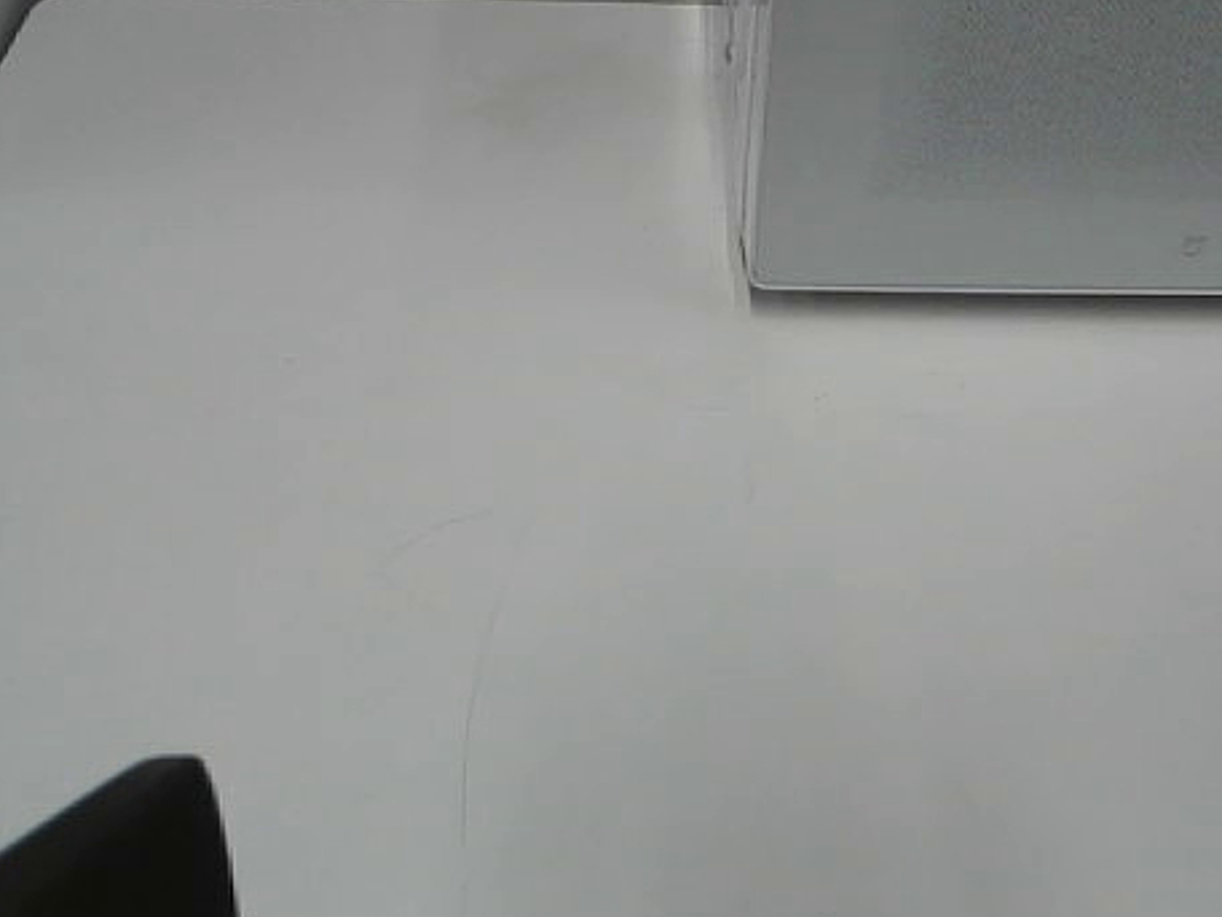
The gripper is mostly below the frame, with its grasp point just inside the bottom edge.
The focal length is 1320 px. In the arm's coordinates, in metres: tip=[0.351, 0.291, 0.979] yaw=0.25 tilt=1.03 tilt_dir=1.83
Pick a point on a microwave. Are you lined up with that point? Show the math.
Microwave: at (960, 119)
Going straight down, the gripper lands: below the image
Offset right in the image ≈ 0.079 m
Offset up in the image ≈ 0.362 m
Image right, in the arm's axes = (cos(yaw), sin(yaw)) = (cos(0.25), sin(0.25)) = (0.969, 0.247)
Image up, in the arm's axes = (-sin(yaw), cos(yaw)) = (-0.247, 0.969)
Move = offset right × image right + offset up × image up = 0.079 × (0.969, 0.247) + 0.362 × (-0.247, 0.969) = (-0.013, 0.370) m
New position = tip + move = (0.351, 0.291) + (-0.013, 0.370) = (0.338, 0.661) m
Distance to move = √((-0.013)² + 0.370²) = 0.370 m
Lined up (within 0.02 m)? 0.370 ≥ 0.02, so no
